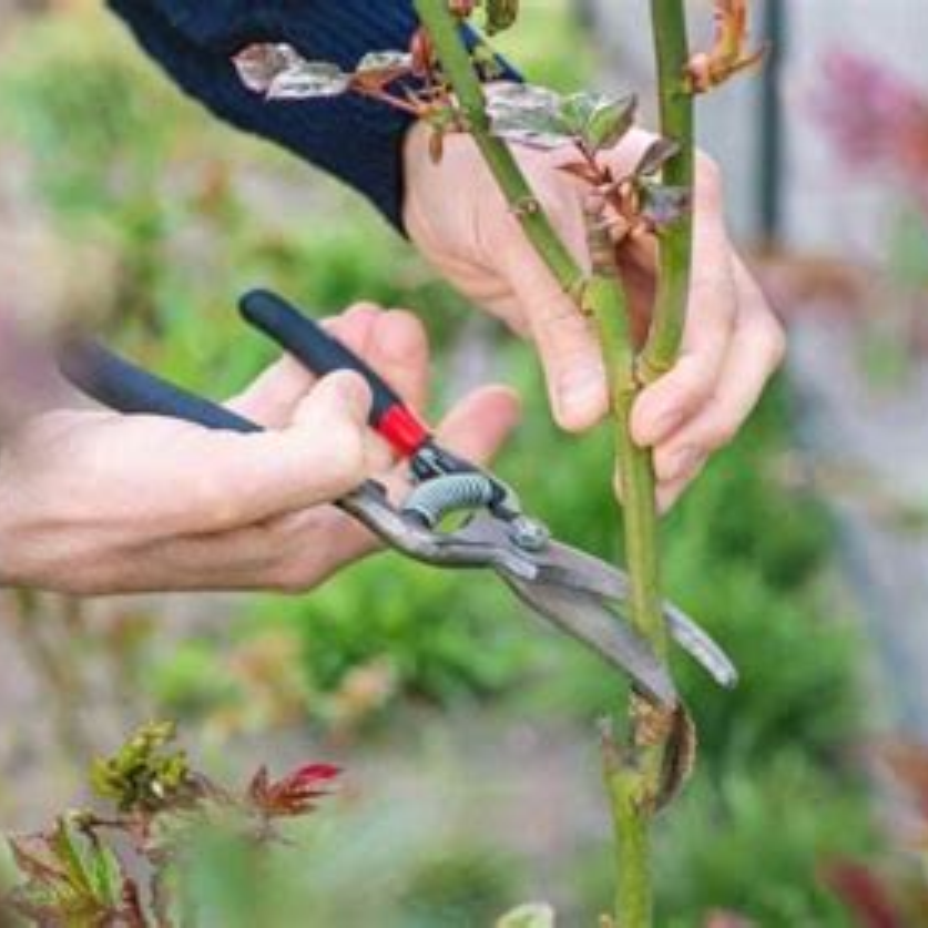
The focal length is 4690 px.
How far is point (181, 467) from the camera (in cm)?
123.5
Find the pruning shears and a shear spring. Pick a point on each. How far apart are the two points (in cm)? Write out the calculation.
Pruning shears: pixel (434, 503), depth ~ 127.7 cm
Shear spring: pixel (450, 497), depth ~ 128.5 cm
Gap across the image ~ 0.5 cm
Depth gap = 128.5 - 127.7 = 0.8 cm
Total distance = sqrt(gap across the image**2 + depth gap**2) = sqrt(0.5**2 + 0.8**2) = 0.9 cm
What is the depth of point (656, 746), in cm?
117.6
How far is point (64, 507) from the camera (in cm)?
124.9
